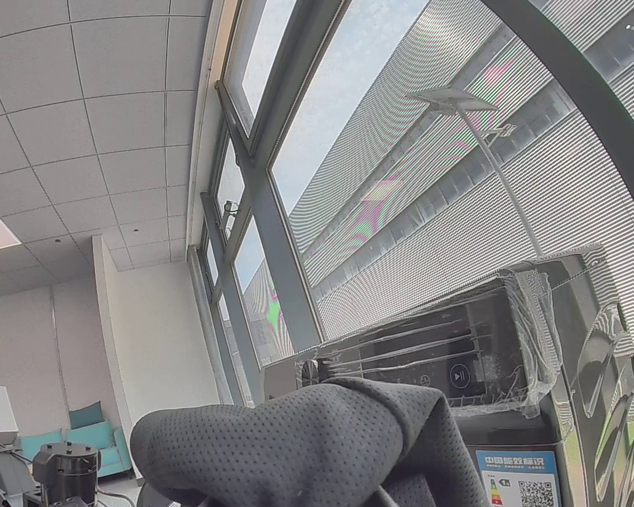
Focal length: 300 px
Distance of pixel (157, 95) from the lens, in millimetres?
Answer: I'd estimate 2145 mm.
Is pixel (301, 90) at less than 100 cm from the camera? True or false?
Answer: False
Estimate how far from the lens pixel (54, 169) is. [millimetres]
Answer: Estimated at 2250 mm.
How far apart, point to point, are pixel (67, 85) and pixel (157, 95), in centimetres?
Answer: Just about 69.6 cm.
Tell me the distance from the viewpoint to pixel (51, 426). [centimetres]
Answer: The depth is 298.0 cm.
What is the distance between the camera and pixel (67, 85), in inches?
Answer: Around 65.6 in.
